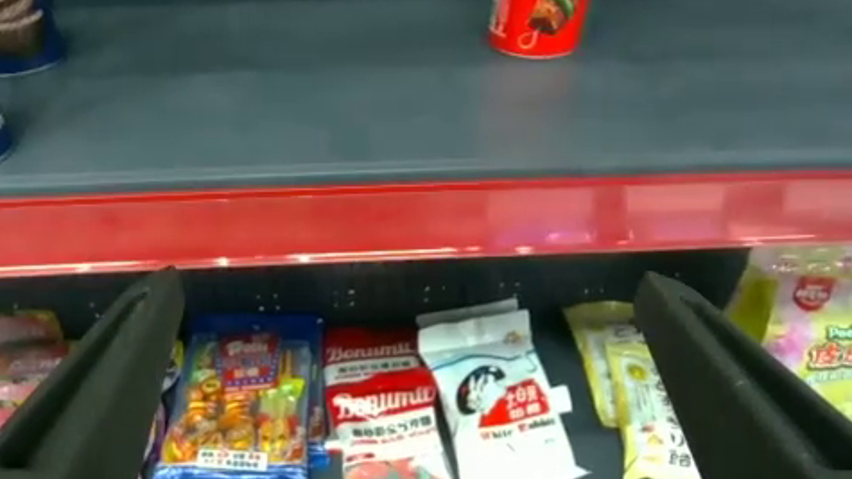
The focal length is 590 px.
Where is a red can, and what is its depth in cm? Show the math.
Position in the image: (526, 29)
Edges: (492, 21), (583, 21)
Apparent size = 583 − 492 = 91 px
Physical size ≈ 6.3 cm
Distance = focal length × physical size / apparent size = 590 × 6.3 / 91 = 40.8 cm
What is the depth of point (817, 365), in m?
0.60
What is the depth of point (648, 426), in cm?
65.1
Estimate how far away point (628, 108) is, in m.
0.36
